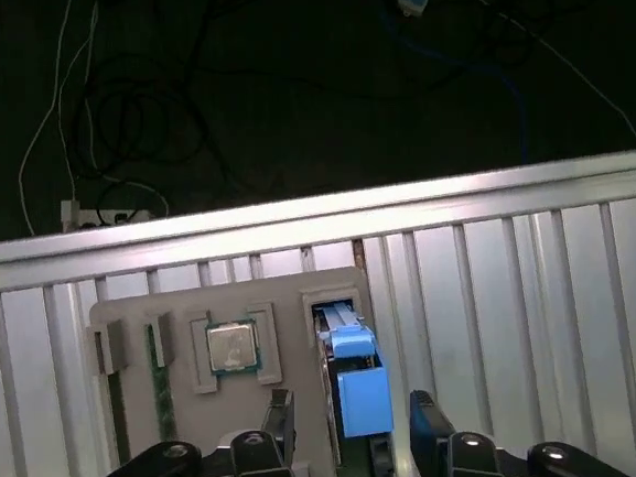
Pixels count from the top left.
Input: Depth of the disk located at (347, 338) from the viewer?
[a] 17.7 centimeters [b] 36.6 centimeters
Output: a
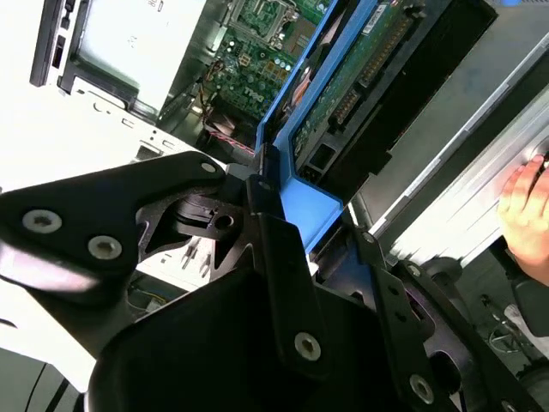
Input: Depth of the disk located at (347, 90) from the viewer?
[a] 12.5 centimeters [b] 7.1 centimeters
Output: a
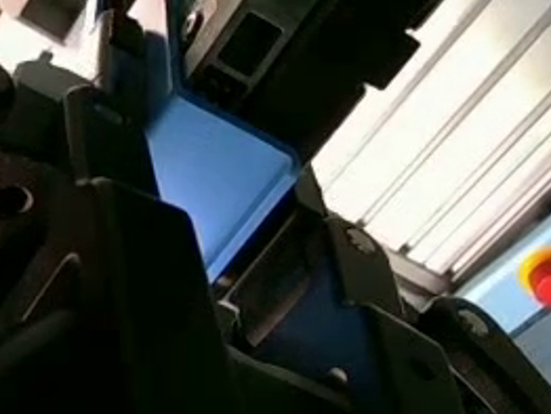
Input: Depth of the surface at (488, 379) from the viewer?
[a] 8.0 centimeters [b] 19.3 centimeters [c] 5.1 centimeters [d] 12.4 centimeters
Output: d
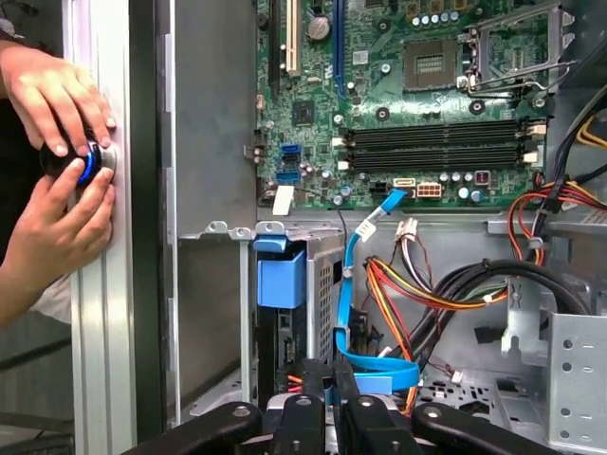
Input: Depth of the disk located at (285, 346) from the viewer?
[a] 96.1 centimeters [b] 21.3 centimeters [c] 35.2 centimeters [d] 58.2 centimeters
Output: b
